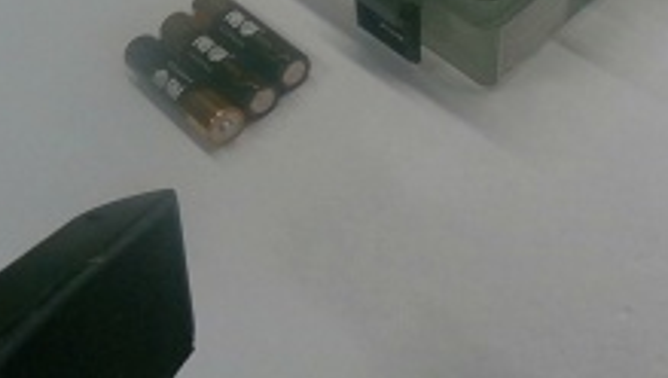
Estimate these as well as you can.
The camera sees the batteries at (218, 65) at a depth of 22.6 cm.
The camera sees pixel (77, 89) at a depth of 25.0 cm.
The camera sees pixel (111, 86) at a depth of 24.8 cm.
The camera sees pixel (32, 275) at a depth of 7.5 cm.
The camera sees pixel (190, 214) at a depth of 21.5 cm.
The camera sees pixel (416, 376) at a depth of 17.5 cm.
